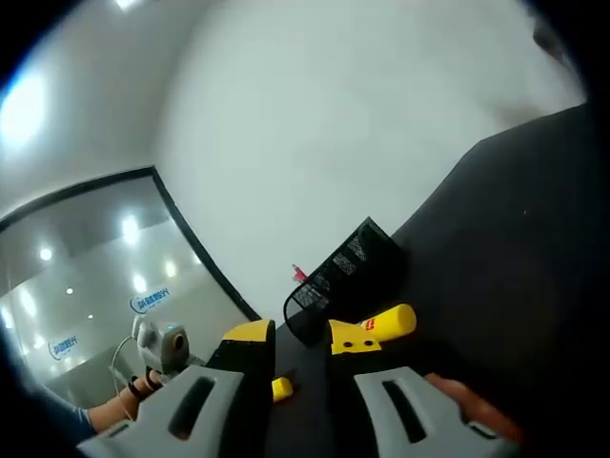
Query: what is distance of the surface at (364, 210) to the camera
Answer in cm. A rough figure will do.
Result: 62
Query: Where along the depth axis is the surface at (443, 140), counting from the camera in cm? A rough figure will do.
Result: 44
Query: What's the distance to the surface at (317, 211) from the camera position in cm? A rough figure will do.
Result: 70
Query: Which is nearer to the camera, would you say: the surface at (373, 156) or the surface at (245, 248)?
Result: surface at (373, 156)
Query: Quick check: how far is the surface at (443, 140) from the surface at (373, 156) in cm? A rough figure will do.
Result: 23
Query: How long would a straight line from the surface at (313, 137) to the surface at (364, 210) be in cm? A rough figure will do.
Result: 30
